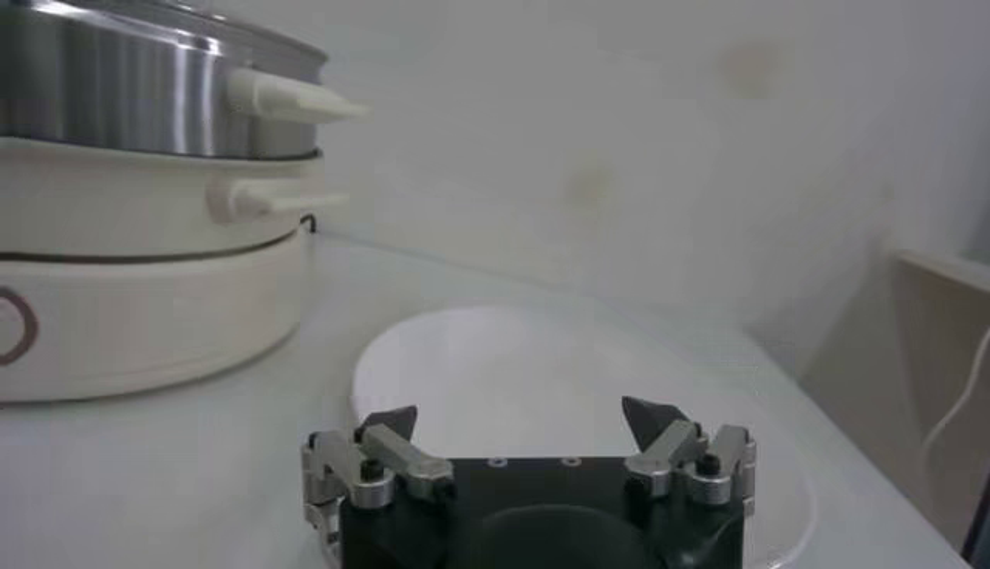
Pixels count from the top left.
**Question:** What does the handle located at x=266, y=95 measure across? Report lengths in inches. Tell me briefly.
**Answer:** To grasp the handle located at x=266, y=95, the gripper must open about 0.9 inches.

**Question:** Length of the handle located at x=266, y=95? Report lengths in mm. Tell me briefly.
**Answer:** Measured along its longest side, the handle located at x=266, y=95 is about 80 millimeters.

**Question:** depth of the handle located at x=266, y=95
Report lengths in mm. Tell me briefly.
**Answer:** The handle located at x=266, y=95 appears at a camera distance of 277 millimeters.

